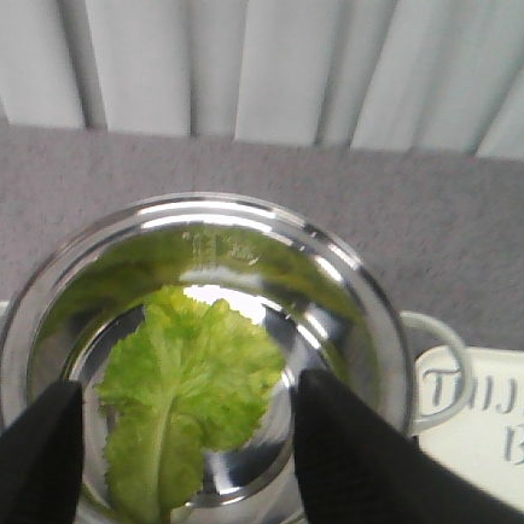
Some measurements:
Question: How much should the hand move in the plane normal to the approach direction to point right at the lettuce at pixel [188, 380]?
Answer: 0.2 inches right; 5.5 inches down

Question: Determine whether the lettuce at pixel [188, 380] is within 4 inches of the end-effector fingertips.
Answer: no

